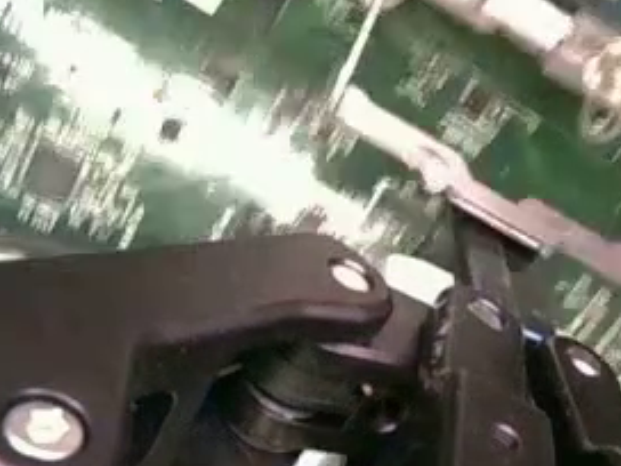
### Estimate the real-world distance between the spot at (x=5, y=26) and the spot at (x=231, y=380). (in cm)
Around 12.7 centimetres.

### I'd like the distance from the camera to the spot at (x=613, y=90). (in cm)
19.4 centimetres, roughly.

### What's the camera's distance to the spot at (x=5, y=26) (cm)?
Somewhere near 20.6 centimetres.

### I want to know how far the spot at (x=231, y=380) is from the camera. (in cm)
11.0 centimetres, roughly.

### Give the 3D distance separating the spot at (x=519, y=115) and the spot at (x=613, y=90). (in cm)
That's roughly 2.1 centimetres.

### Could you estimate how far the spot at (x=519, y=115) is from the camera (cm)?
20.2 centimetres.

### What distance separates the spot at (x=126, y=225) from the camera (cm)?
It's 22.1 centimetres away.

